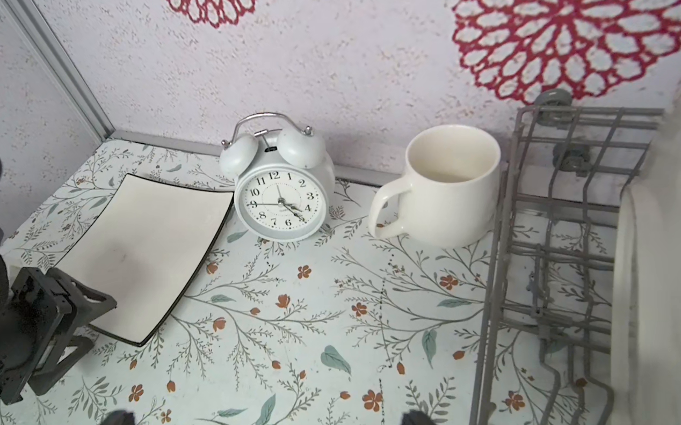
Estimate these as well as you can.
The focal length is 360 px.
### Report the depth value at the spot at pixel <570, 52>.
373 millimeters

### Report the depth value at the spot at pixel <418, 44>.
403 millimeters

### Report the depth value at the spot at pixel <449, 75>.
419 millimeters

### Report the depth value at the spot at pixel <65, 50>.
581 millimeters

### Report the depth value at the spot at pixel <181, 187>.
509 millimeters

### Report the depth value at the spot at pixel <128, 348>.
364 millimeters

